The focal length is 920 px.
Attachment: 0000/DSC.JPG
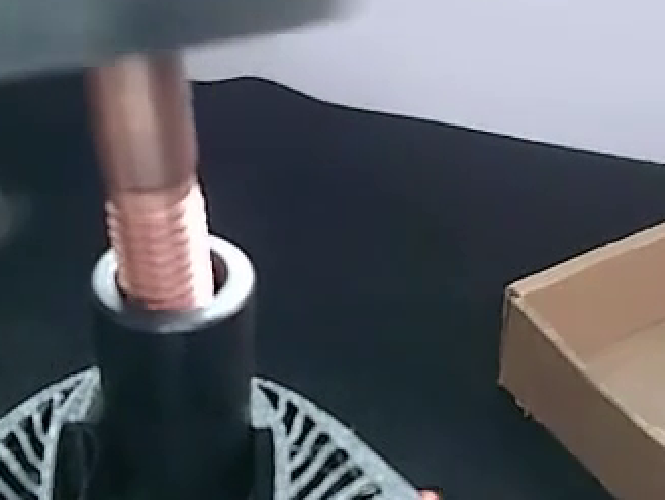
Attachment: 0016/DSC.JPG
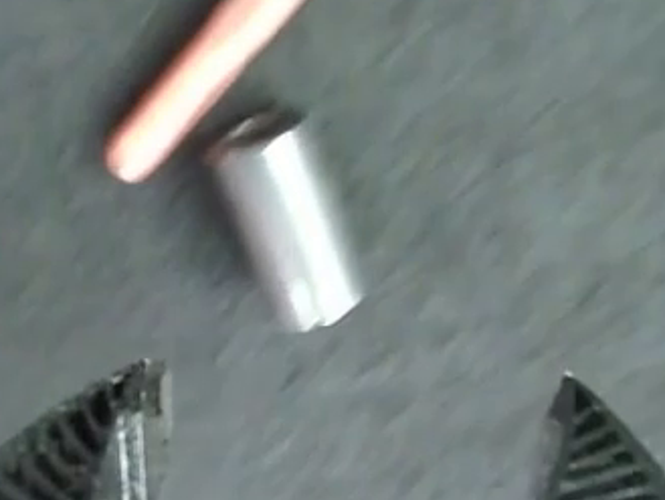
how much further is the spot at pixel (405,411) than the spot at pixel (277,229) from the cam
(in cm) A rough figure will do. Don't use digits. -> Four centimetres
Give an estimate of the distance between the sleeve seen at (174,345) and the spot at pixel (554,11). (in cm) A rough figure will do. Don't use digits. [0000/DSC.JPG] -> Thirty-six centimetres
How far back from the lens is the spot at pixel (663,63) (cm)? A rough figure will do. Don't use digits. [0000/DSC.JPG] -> Forty-two centimetres
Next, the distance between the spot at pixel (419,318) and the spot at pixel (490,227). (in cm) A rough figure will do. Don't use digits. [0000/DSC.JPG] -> Seven centimetres
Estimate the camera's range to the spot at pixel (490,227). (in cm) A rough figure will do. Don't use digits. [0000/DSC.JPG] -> Forty-two centimetres
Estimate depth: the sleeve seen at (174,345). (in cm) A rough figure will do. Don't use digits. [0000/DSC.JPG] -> Ten centimetres
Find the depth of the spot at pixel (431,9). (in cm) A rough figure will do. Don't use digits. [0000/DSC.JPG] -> Forty-five centimetres
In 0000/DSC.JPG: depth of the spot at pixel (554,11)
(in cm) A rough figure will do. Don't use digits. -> Forty-two centimetres
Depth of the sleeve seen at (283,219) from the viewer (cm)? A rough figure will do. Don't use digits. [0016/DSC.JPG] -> Seventeen centimetres
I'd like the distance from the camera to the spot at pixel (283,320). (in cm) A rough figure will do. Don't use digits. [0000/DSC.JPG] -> Thirty-eight centimetres
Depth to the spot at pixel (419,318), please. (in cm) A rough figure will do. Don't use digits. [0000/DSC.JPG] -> Thirty-eight centimetres
